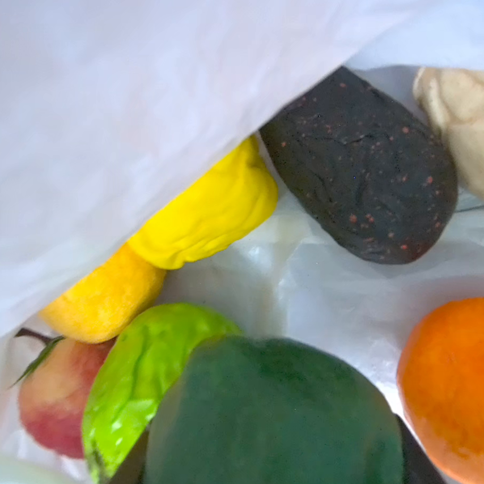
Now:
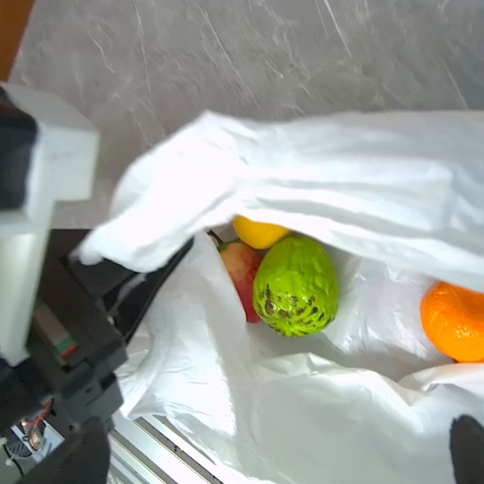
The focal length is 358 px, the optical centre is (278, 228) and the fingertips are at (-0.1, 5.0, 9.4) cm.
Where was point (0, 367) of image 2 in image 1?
out of view
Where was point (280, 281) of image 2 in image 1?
[118, 431]
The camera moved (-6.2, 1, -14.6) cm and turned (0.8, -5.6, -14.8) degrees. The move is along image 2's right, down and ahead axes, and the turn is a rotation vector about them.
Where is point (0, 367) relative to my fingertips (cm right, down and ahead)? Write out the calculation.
Match in image 1: out of view, so can't triangulate
Depth ≈ 14.2 cm
Right of the camera ≈ -11.0 cm
Down from the camera ≈ 5.2 cm
From the fingertips = (right, down, depth) - fingertips = (-11.0, 5.2, 14.2) - (-0.1, 5.0, 9.4) = (-10.9, 0.2, 4.8) cm
Would closing now pinch that exact spot? no
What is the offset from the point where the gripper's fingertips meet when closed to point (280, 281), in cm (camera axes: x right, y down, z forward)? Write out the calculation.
Match in image 1: (118, 431)
Lens distortion: small
With the camera's turn undone = (118, 431) rotated by (-0.8, 5.6, 14.8) degrees = (112, 387)
Shift in x = 112 - 280 = -168 px
Pixels from centre = 112 - 278 = -166 px
Depth = (focal length * move right - pixels from centre * move ahead) / shift = (358 * (-6.2) - (-166) * (-14.6)) / (-168) = (-2219.6 - 2423.6) / (-168) = -4643.2 / (-168) = 27.6 cm
Right of the camera ≈ 0.1 cm
Down from the camera ≈ 3.8 cm
From the fingertips = (right, down, depth) - fingertips = (0.1, 3.8, 27.6) - (-0.1, 5.0, 9.4) = (0.2, -1.2, 18.2) cm
Would closing now pinch that exact spot? no
